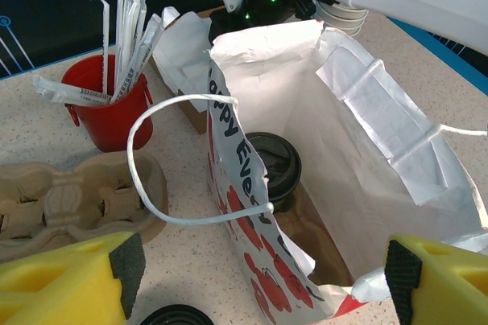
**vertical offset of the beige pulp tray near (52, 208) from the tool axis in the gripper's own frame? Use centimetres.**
15.0 centimetres down

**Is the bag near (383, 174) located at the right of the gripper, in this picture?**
Yes

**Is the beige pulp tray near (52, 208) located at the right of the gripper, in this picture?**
No

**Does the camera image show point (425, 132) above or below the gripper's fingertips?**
Above

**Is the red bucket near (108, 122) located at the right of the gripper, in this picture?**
No

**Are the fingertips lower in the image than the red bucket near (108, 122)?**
Yes

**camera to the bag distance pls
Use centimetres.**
26.9 centimetres

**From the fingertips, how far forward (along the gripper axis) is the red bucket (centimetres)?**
29.5 centimetres

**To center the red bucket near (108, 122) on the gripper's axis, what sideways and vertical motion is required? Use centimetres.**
20.0 centimetres left, then 9.7 centimetres down

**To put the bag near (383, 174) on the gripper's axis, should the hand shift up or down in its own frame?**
Down

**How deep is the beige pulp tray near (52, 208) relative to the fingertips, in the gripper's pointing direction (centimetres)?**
18.8 centimetres

